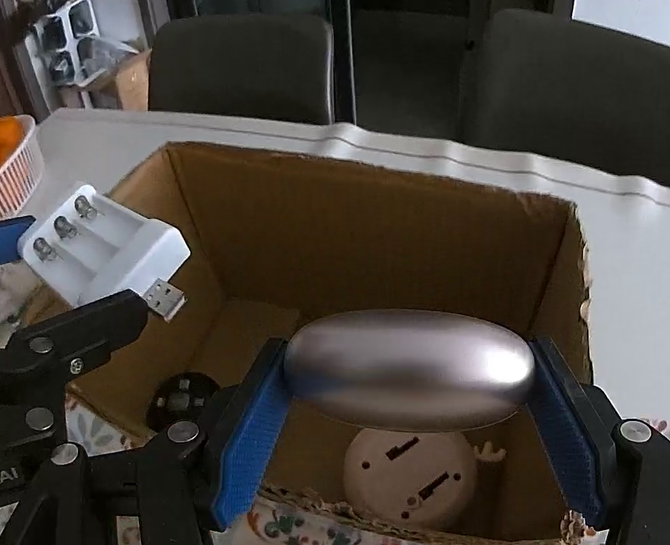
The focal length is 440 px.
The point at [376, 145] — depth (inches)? 19.4 inches
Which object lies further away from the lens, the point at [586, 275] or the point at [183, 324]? the point at [183, 324]
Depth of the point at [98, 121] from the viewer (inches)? 25.6 inches
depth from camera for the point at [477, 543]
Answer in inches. 3.9 inches
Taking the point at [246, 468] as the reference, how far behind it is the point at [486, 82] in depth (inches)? 19.6 inches
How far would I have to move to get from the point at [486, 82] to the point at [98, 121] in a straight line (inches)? 25.6 inches
